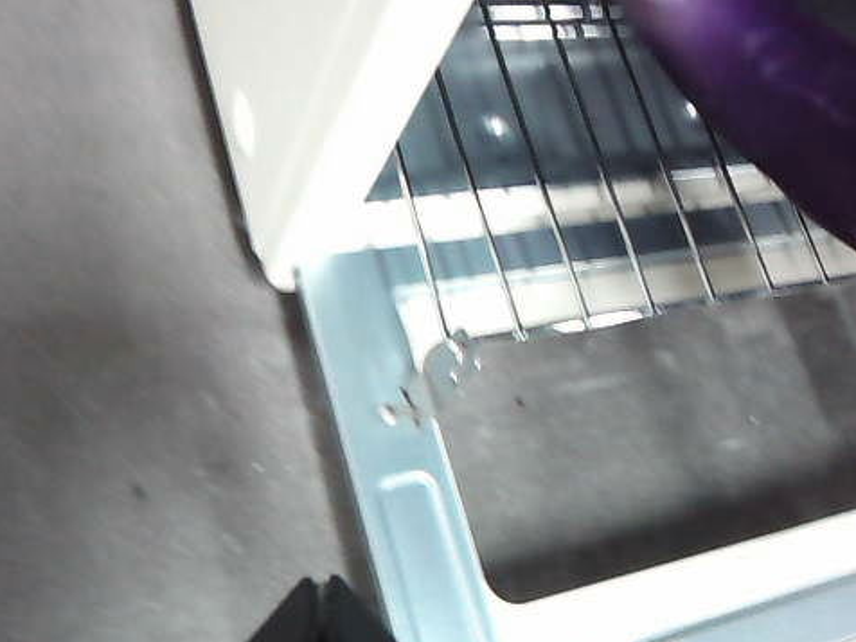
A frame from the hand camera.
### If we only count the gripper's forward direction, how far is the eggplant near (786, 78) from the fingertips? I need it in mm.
About 175 mm.

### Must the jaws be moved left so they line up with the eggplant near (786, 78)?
no

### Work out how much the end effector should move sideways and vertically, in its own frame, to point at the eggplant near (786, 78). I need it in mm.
Right: 146 mm, up: 76 mm.

